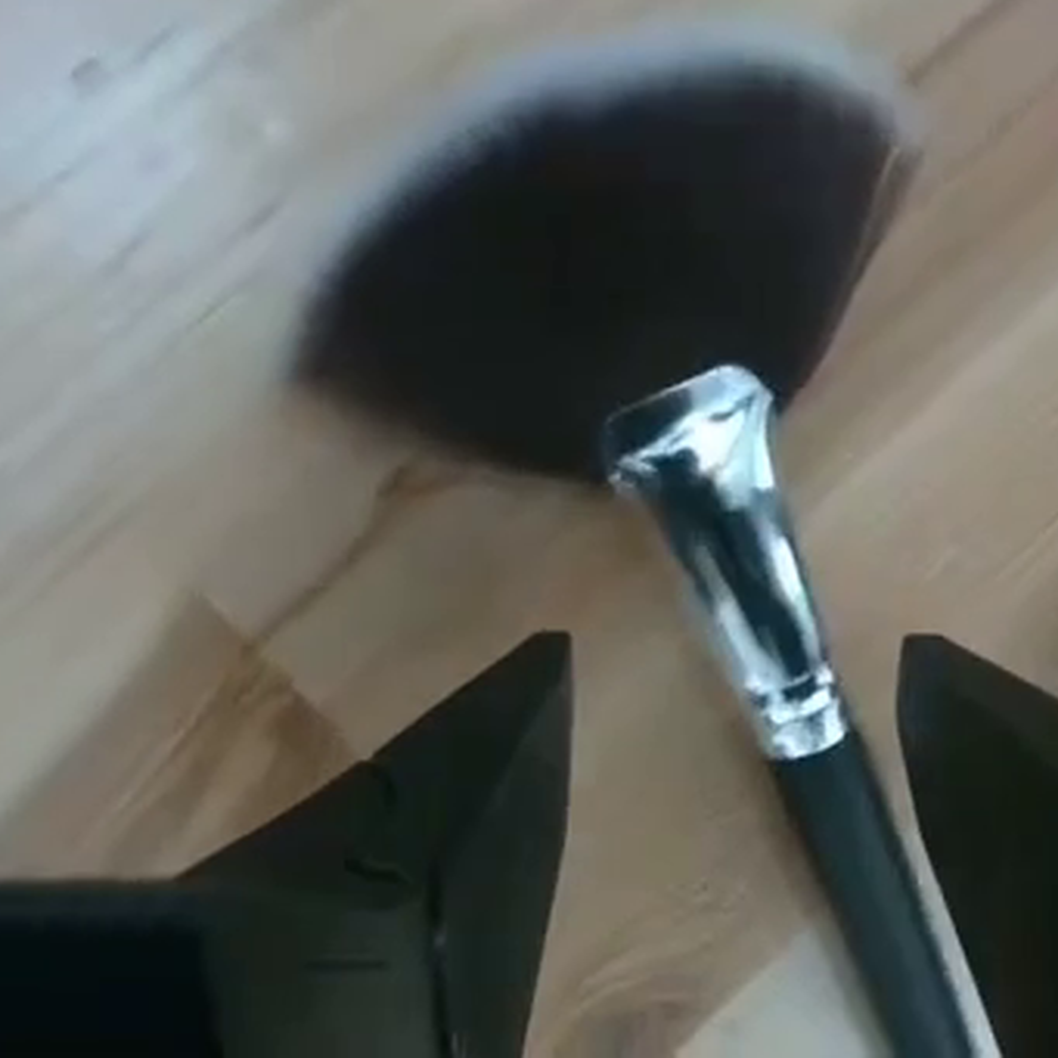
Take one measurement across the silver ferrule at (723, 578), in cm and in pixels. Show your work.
Actual span ~ 4.4 cm
Endpoints: (678, 386), (763, 749)
Apparent span = sqrt((763 - 678)**2 + (749 - 386)**2) = 373 px
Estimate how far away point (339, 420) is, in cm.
10.7
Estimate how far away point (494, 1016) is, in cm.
7.5
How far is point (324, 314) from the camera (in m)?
0.10
